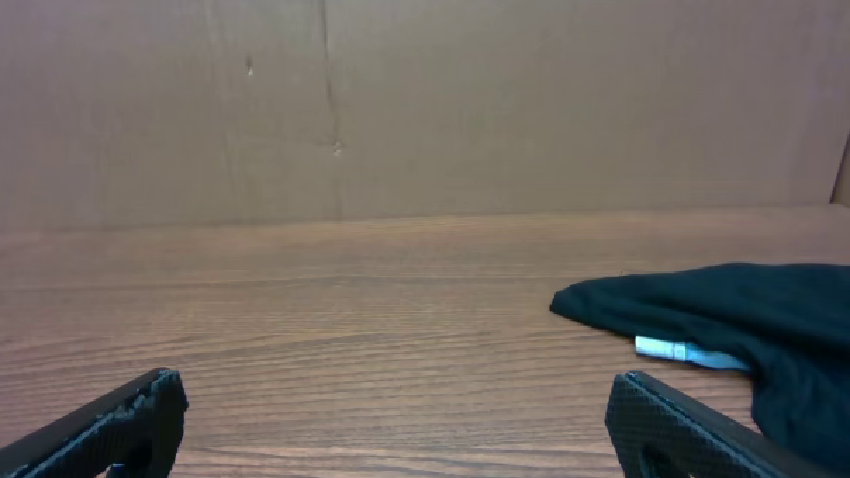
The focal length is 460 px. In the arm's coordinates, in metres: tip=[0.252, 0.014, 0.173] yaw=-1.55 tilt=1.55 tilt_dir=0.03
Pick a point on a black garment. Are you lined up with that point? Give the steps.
Black garment: pixel (763, 314)
Going straight down, the gripper lands: below the picture
Offset right in the picture ≈ 0.272 m
Offset up in the picture ≈ 0.217 m
Picture right, in the arm's axes = (cos(yaw), sin(yaw)) = (cos(-1.55), sin(-1.55)) = (0.021, -1.000)
Picture up, in the arm's axes = (-sin(yaw), cos(yaw)) = (1.000, 0.021)
Move = offset right * picture right + offset up * picture up = 0.272 * (0.021, -1.000) + 0.217 * (1.000, 0.021) = (0.223, -0.267) m
Goal = tip + move = (0.252, 0.014) + (0.223, -0.267) = (0.475, -0.253) m
Length of the move = sqrt(0.223^2 + (-0.267)^2) = 0.348 m
Lined up (within 0.02 m)? 0.348 >= 0.02, so no
